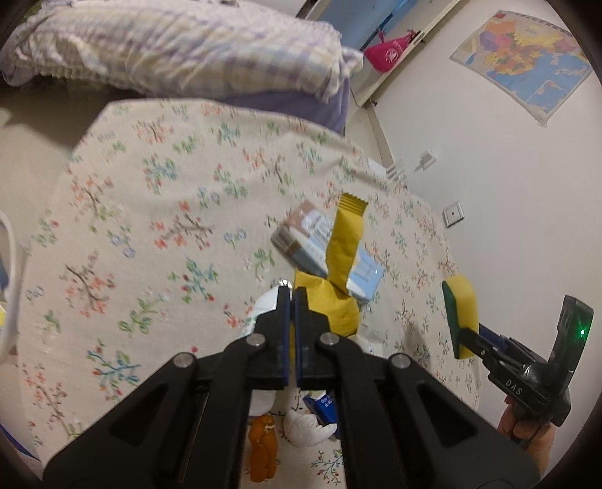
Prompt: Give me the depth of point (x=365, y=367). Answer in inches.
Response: About 2.5 inches.

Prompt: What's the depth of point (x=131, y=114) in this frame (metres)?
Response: About 0.223 metres.

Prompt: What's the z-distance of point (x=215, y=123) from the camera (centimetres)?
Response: About 27.3 centimetres.

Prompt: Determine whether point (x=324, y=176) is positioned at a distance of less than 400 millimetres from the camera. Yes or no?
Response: Yes.

